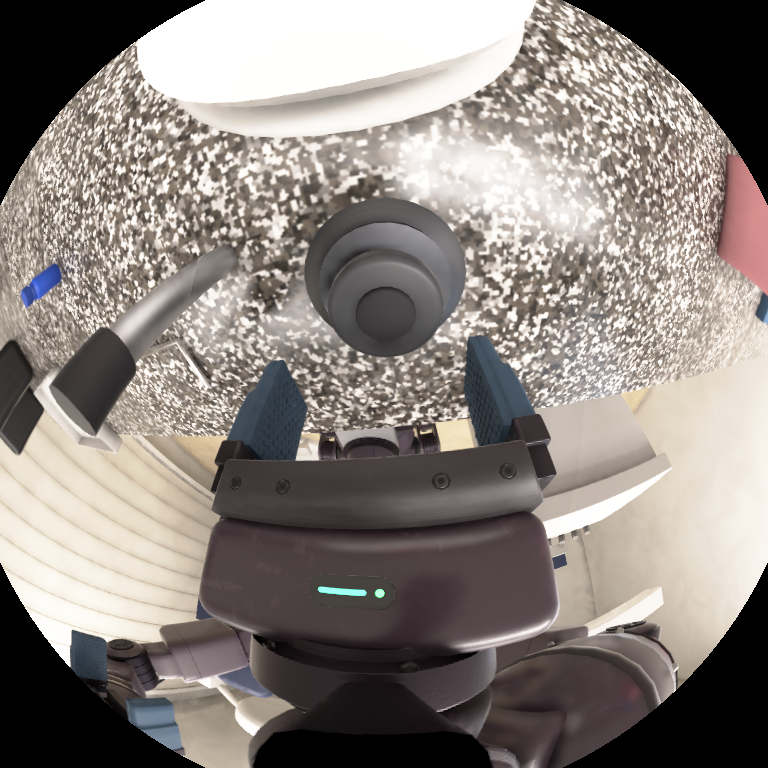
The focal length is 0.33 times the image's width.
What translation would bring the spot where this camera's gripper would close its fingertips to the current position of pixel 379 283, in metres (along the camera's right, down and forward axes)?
(0.001, -0.039, -0.027)

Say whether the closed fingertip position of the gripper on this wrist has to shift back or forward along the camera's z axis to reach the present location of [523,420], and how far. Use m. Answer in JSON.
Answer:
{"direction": "back", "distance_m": 0.058}

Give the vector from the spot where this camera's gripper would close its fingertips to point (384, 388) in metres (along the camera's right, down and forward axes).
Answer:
(0.004, 0.008, 0.082)

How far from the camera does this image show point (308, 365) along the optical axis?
0.195 metres

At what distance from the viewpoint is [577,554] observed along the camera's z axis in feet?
7.839

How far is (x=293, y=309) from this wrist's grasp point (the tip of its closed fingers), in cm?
8.0

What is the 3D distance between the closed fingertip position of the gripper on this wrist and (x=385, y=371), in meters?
0.069

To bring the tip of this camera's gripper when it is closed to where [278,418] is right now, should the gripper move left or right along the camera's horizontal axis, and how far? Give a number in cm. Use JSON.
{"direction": "left", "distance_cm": 4.6}

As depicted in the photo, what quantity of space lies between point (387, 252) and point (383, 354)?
52 mm

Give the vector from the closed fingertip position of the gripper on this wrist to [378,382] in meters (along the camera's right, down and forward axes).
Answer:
(-0.001, 0.003, 0.077)

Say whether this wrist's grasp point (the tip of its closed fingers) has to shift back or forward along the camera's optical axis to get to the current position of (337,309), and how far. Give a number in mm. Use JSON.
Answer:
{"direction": "back", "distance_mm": 18}

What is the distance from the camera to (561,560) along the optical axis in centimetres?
127.2

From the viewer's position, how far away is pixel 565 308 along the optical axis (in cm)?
15.4

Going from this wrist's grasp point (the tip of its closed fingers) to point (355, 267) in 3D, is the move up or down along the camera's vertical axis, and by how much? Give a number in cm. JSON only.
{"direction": "up", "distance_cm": 4.5}

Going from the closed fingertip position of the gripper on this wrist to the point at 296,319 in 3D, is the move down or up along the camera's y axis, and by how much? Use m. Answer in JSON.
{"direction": "up", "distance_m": 0.040}

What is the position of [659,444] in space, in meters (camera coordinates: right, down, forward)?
(2.622, 0.576, 1.348)

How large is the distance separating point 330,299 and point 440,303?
50 mm

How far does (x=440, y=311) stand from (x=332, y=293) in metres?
0.050

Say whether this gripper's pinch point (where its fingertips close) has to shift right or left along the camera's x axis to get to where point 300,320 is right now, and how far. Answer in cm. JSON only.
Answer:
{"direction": "left", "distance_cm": 5.5}

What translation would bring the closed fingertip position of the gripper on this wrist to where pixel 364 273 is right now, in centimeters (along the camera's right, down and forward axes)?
(-0.5, -4.2, -3.0)
